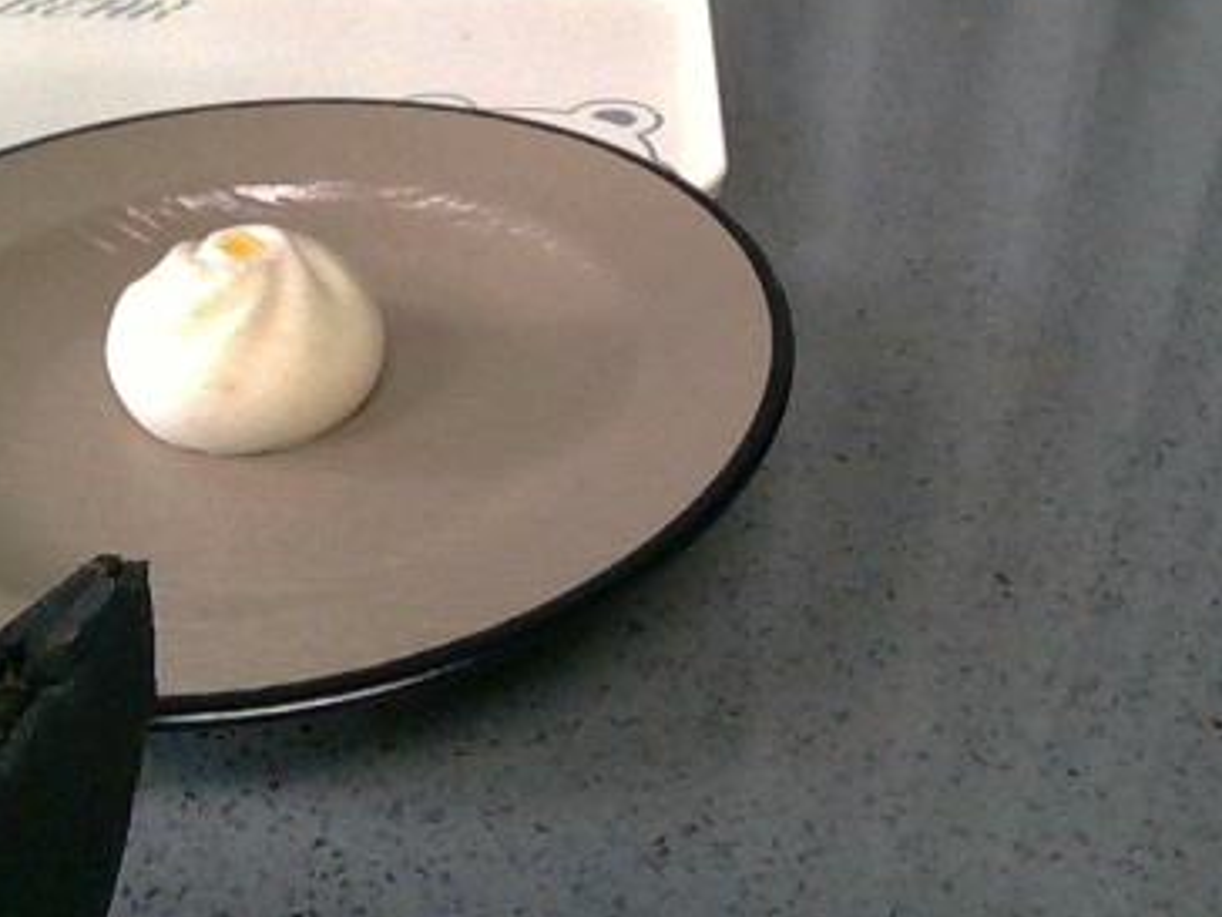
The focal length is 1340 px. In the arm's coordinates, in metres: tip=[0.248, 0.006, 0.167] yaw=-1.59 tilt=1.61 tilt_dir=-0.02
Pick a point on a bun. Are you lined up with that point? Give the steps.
Bun: at (246, 344)
Spot straight below the gripper: below the picture
Gap right in the picture ≈ -0.073 m
Gap up in the picture ≈ 0.156 m
Picture right, in the arm's axes = (cos(yaw), sin(yaw)) = (cos(-1.59), sin(-1.59)) = (-0.019, -1.000)
Picture up, in the arm's axes = (-sin(yaw), cos(yaw)) = (1.000, -0.019)
Move = gap right · picture right + gap up · picture up = -0.073 · (-0.019, -1.000) + 0.156 · (1.000, -0.019) = (0.157, 0.070) m
Target = tip + move = (0.248, 0.006) + (0.157, 0.070) = (0.405, 0.076) m
Length of the move = √(0.157² + 0.070²) = 0.172 m
Lined up (within 0.02 m)? 0.172 ≥ 0.02, so no
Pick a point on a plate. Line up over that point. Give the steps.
Plate: at (592, 414)
Spot straight below the gripper: below the picture
Gap right in the picture ≈ -0.003 m
Gap up in the picture ≈ 0.164 m
Picture right, in the arm's axes = (cos(yaw), sin(yaw)) = (cos(-1.59), sin(-1.59)) = (-0.019, -1.000)
Picture up, in the arm's axes = (-sin(yaw), cos(yaw)) = (1.000, -0.019)
Move = gap right · picture right + gap up · picture up = -0.003 · (-0.019, -1.000) + 0.164 · (1.000, -0.019) = (0.164, 0.000) m
Target = tip + move = (0.248, 0.006) + (0.164, 0.000) = (0.412, 0.006) m
Length of the move = √(0.164² + 0.000²) = 0.164 m
Lined up before the move (within 0.02 m)? 0.164 ≥ 0.02, so no
